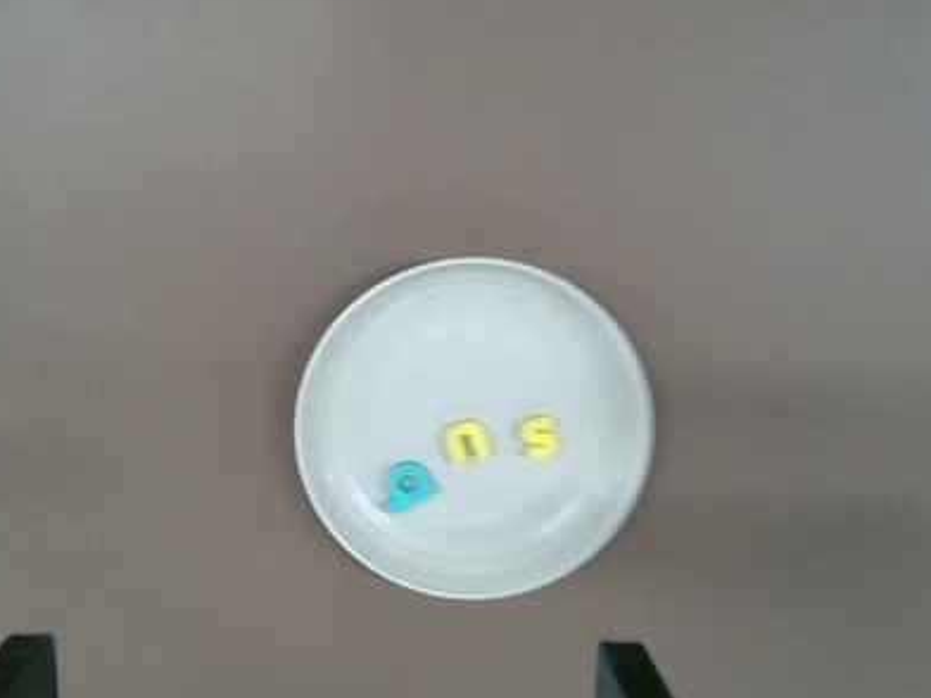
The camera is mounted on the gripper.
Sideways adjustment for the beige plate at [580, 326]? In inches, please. I'd say 4.6 inches right.
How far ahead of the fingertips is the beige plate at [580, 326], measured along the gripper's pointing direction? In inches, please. The beige plate at [580, 326] is 14.0 inches ahead.
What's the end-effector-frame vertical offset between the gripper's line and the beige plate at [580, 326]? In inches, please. Moving 0.7 inches up aligns it.
